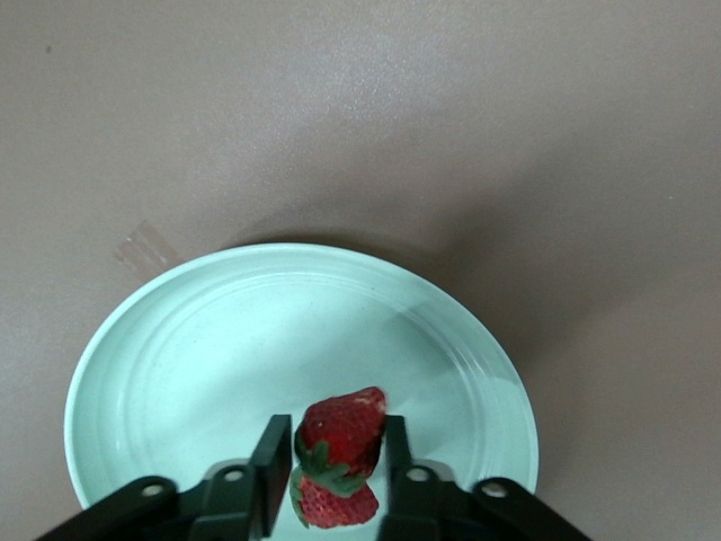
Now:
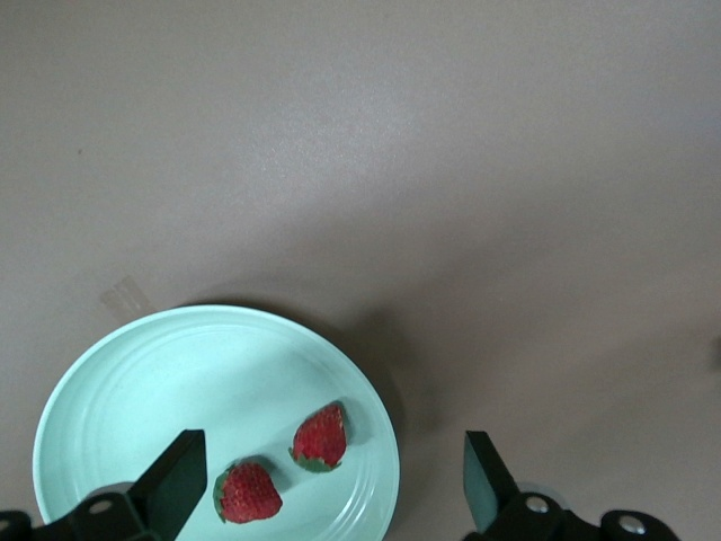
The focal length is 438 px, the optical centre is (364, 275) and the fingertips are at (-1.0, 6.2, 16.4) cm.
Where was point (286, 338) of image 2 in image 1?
[362, 283]
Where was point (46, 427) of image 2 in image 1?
[75, 421]
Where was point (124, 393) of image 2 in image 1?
[164, 373]
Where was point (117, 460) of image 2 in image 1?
[172, 451]
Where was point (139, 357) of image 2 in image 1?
[175, 326]
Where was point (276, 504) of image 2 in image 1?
[371, 507]
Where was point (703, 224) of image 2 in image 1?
out of view
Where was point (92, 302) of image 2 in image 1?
[107, 260]
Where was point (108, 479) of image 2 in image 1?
[164, 471]
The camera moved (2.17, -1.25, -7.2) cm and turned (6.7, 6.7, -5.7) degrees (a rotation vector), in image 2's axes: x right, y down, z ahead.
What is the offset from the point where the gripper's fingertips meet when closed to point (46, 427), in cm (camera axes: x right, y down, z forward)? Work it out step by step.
In image 1: (75, 421)
Lens distortion: small
With the camera's turn undone = (75, 421) rotated by (-6.7, -6.7, 5.7) degrees = (-40, 461)
Disparity in x = -40 − 46 = -86 px
Pixels from centre = -40 − 364 = -404 px
Depth = (focal length × move right − pixels from centre × move ahead) ÷ disparity = (438 × 2.17 − (-404) × (-7.2)) ÷ (-86) = (950.46 − 2908.8) ÷ (-86) = -1958.34 ÷ (-86) = 22.8 cm
Right of the camera ≈ -16.7 cm
Down from the camera ≈ 8.0 cm
From the fingertips = (right, down, depth) − fingertips = (-16.7, 8.0, 22.8) − (-1.0, 6.2, 16.4) = (-15.7, 1.8, 6.4) cm
Is that point where the fingertips would close? no
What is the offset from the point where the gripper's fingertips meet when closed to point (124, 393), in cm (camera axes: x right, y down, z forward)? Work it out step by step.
In image 1: (164, 373)
Lens distortion: small
With the camera's turn undone = (164, 373) rotated by (-6.7, -6.7, 5.7) degrees = (78, 412)
Disparity in x = 78 − 124 = -46 px
Pixels from centre = 78 − 364 = -286 px
Depth = (focal length × move right − pixels from centre × move ahead) ÷ disparity = (438 × 2.17 − (-286) × (-7.2)) ÷ (-46) = (950.46 − 2059.2) ÷ (-46) = -1108.74 ÷ (-46) = 24.1 cm
Right of the camera = (x − centre x) × depth ÷ focal length = (124 − 364) × 24.1 ÷ 438 = -13.2 cm
Down from the camera = (y − centre y) × depth ÷ focal length = (393 − 275) × 24.1 ÷ 438 = 6.5 cm
From the fingertips = (right, down, depth) − fingertips = (-13.2, 6.5, 24.1) − (-1.0, 6.2, 16.4) = (-12.2, 0.3, 7.7) cm
Is that point where the fingertips would close? no
